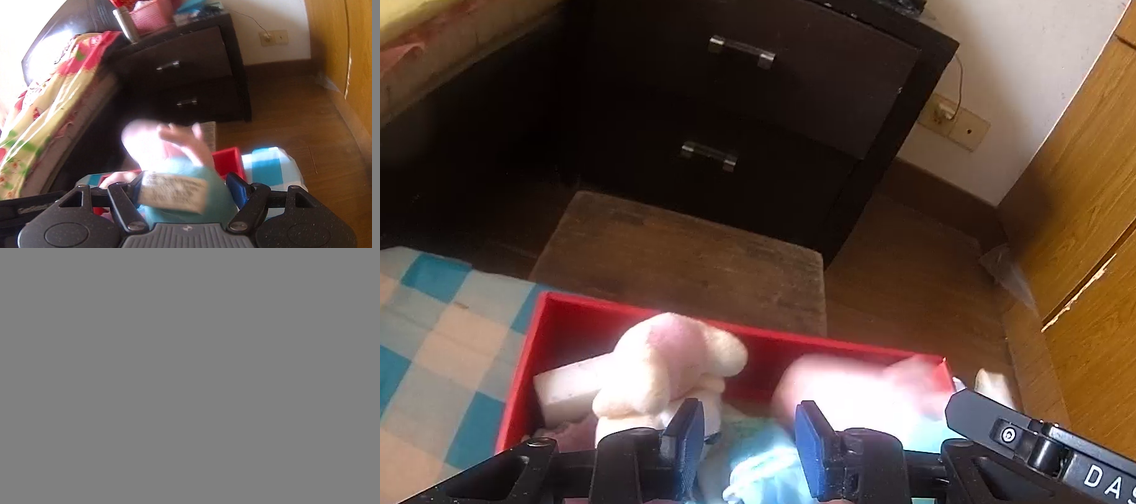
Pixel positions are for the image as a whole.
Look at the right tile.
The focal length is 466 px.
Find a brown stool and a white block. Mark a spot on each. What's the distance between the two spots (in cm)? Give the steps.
Brown stool: at (691, 257), depth ≈ 43.7 cm
White block: at (567, 388), depth ≈ 23.0 cm
Difference in the image plane ≈ 9.9 cm
Depth difference = 43.7 - 23.0 = 20.7 cm
Distance = √(difference in the image plane² + depth difference²) = √(9.9² + 20.7²) = 22.9 cm
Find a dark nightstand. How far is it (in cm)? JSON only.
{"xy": [754, 70], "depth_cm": 59.5}
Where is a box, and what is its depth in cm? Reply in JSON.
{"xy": [548, 332], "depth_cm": 25.8}
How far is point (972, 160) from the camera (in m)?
1.040
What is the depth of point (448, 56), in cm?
35.7
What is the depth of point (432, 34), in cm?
30.9
